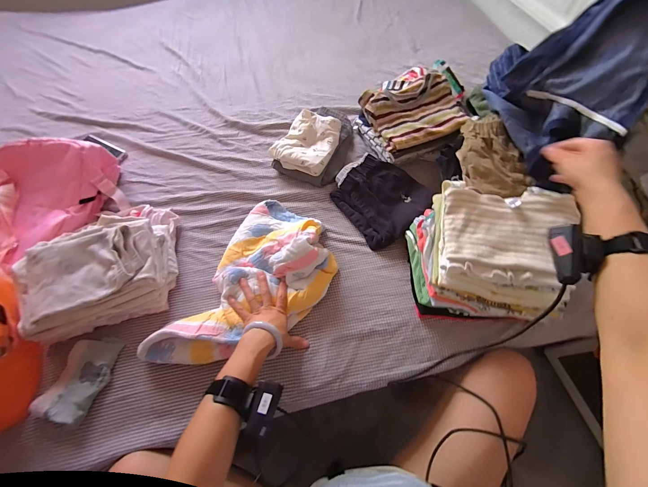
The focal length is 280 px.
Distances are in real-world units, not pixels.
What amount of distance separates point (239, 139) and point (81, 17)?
1154 millimetres

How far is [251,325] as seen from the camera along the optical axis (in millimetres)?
484

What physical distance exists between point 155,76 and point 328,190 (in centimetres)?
80.8

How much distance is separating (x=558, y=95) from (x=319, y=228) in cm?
54.7

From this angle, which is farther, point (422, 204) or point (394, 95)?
point (394, 95)

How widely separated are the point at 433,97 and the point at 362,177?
0.974 ft

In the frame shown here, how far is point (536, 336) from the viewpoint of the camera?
1.842 feet

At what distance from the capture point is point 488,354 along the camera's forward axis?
0.554 metres

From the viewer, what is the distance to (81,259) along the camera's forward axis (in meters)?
0.542

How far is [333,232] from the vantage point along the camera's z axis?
67.4cm

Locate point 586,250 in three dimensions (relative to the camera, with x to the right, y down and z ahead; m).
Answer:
(0.303, 0.009, 0.323)

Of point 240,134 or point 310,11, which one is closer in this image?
point 240,134

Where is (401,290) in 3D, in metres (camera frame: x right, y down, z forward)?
(0.166, 0.101, 0.598)

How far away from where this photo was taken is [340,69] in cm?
97.6

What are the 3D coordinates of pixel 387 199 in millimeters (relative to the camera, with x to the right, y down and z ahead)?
(157, -109, 695)

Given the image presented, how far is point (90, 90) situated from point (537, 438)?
6.052 feet

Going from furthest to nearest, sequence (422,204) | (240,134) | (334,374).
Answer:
(240,134) > (422,204) > (334,374)

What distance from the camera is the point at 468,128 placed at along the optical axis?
651mm

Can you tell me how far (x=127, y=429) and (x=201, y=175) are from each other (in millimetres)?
592

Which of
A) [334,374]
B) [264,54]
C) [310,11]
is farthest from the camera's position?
[310,11]

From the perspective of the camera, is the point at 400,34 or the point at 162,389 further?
the point at 400,34

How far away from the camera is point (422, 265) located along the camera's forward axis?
570mm

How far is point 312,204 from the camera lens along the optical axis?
71.8cm
